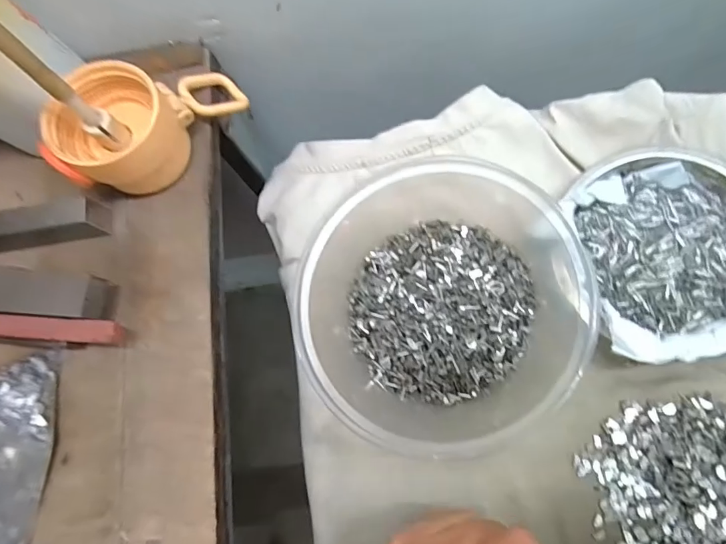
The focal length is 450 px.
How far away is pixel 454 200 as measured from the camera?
28.4cm

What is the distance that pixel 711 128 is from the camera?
27.8cm

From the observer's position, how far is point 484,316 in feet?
0.806

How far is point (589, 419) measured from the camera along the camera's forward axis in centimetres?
24.9

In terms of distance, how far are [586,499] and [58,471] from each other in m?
0.293

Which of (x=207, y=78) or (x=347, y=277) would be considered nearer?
(x=347, y=277)

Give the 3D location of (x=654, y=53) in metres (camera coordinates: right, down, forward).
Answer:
(0.638, -0.478, 0.937)

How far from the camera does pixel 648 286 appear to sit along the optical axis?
0.260m

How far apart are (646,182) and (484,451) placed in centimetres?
19.9

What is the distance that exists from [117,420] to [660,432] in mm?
303

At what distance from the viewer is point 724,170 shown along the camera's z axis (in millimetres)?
243

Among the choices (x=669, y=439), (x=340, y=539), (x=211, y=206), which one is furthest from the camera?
(x=211, y=206)

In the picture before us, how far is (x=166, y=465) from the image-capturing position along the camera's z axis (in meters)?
0.257

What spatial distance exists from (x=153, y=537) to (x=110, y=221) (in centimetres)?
18.6

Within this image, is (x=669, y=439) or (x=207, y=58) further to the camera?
(x=207, y=58)

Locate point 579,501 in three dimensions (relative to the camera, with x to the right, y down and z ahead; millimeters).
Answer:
(120, 127, 240)

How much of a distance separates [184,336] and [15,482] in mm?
111

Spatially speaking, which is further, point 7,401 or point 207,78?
point 207,78

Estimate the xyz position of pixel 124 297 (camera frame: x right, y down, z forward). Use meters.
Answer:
(-0.142, 0.015, 0.284)

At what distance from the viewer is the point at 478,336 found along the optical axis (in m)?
0.246

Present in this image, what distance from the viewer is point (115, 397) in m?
0.270

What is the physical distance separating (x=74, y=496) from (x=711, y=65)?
118.5 cm

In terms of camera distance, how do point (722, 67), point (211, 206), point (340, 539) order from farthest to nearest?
1. point (722, 67)
2. point (211, 206)
3. point (340, 539)
